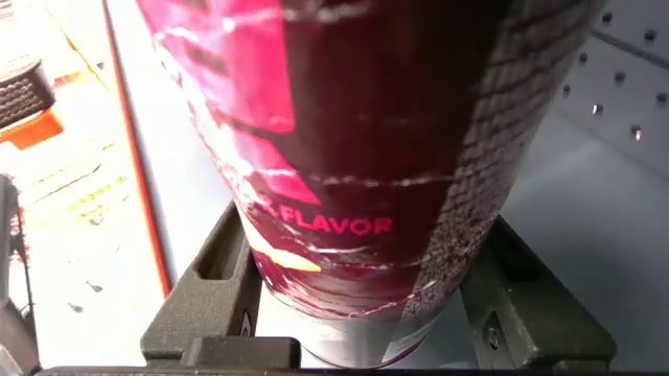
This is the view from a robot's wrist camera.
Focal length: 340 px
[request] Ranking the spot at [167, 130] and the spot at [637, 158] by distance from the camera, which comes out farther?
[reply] spot at [167, 130]
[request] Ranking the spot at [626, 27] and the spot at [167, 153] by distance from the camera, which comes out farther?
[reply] spot at [167, 153]
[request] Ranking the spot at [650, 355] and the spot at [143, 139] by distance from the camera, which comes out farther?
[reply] spot at [143, 139]
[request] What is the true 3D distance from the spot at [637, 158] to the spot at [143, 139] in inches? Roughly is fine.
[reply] 15
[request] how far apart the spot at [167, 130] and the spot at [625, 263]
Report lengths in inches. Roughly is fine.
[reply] 14
